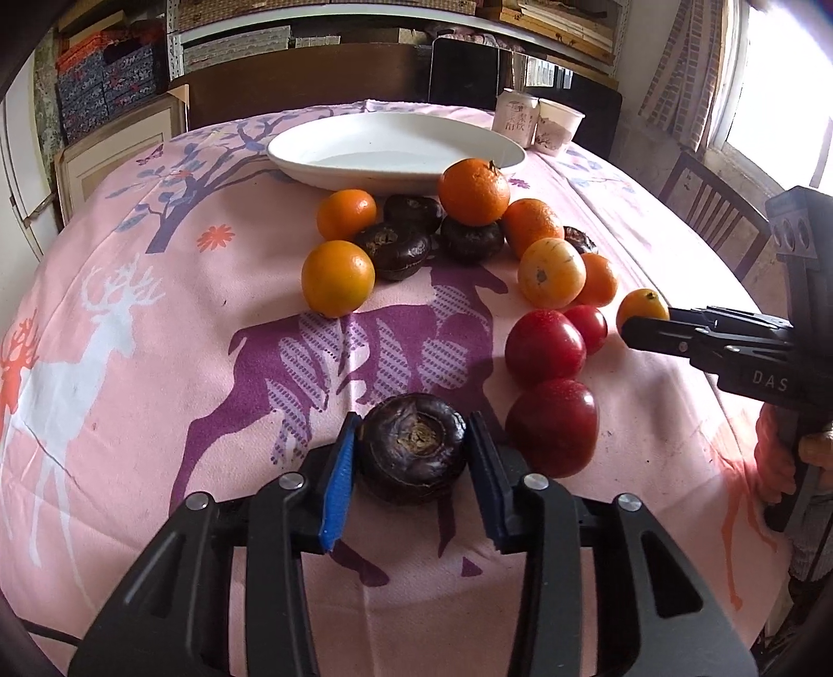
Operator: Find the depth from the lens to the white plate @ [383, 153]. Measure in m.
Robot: 0.302
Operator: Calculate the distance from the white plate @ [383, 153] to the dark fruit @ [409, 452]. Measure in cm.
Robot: 31.4
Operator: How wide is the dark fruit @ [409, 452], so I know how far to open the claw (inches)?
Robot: 1.4
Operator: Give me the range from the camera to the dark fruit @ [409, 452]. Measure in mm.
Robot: 103
